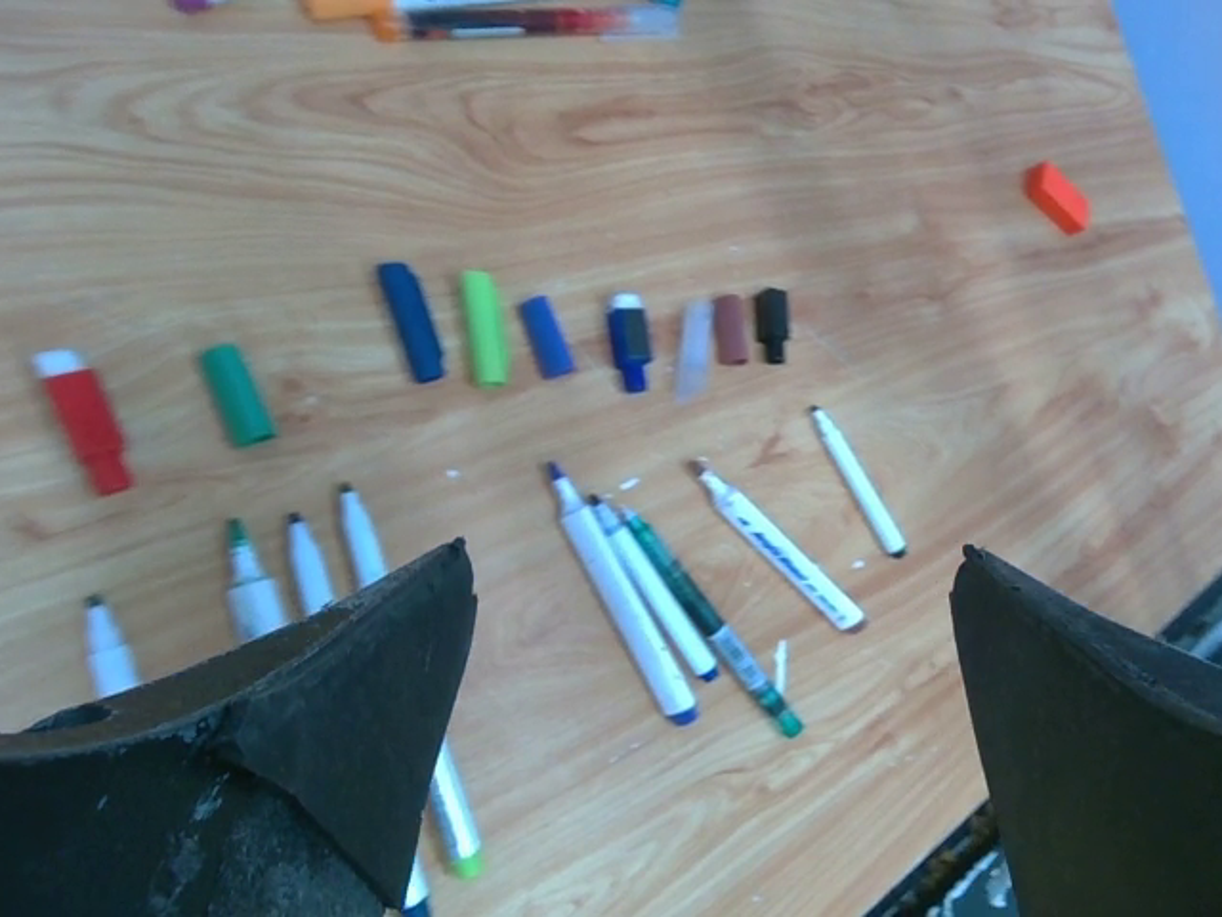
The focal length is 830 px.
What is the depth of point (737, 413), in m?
0.37
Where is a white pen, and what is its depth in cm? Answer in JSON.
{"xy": [737, 511], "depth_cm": 34.9}
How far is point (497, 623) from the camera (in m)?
0.29
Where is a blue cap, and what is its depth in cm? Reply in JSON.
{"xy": [552, 354], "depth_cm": 31.3}
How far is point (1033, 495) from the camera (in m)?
0.48
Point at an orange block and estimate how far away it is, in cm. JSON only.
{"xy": [1058, 199], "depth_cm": 53.8}
